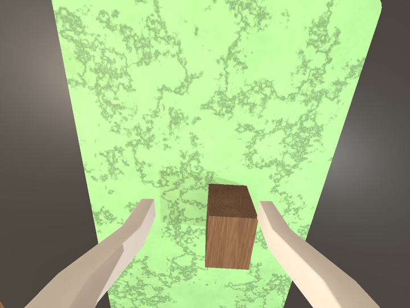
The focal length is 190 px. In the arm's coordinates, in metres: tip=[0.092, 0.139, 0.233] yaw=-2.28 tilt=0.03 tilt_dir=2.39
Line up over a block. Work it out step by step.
Block: at (229, 227)
Going straight down, the gripper lands at: (207, 141)
Gap right in the picture ≈ 0.031 m
Gap up in the picture ≈ -0.090 m
Picture right, in the arm's axes = (cos(yaw), sin(yaw)) = (cos(-2.28), sin(-2.28)) = (-0.651, -0.759)
Picture up, in the arm's axes = (-sin(yaw), cos(yaw)) = (0.759, -0.651)
Move = gap right * picture right + gap up * picture up = 0.031 * (-0.651, -0.759) + (-0.090) * (0.759, -0.651) = (-0.088, 0.035) m
Goal = tip + move = (0.092, 0.139) + (-0.088, 0.035) = (0.004, 0.174) m
Distance to move = sqrt((-0.088)^2 + 0.035^2) = 0.095 m
Already lined up (within 0.02 m)? 0.095 >= 0.02, so no
